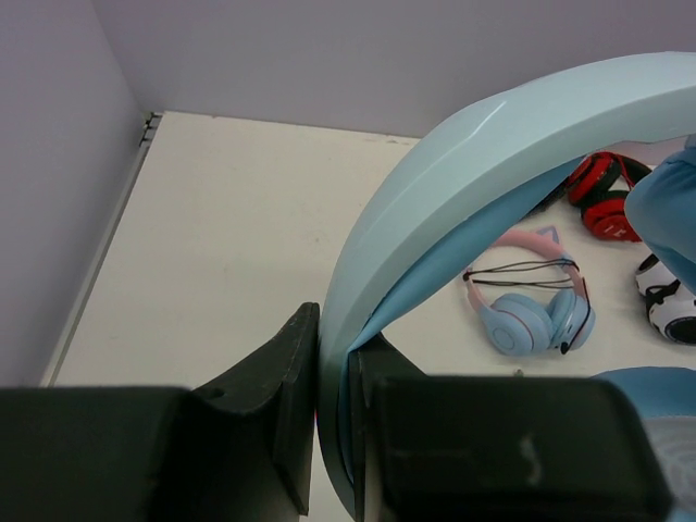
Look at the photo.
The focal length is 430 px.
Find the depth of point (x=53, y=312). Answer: Estimated at 572 millimeters.
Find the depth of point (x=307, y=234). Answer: Estimated at 661 millimeters.
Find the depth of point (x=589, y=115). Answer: Estimated at 78 millimeters.
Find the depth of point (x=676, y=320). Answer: Estimated at 571 millimeters.
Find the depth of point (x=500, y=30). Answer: Estimated at 600 millimeters.
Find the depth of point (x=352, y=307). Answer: Estimated at 98 millimeters.
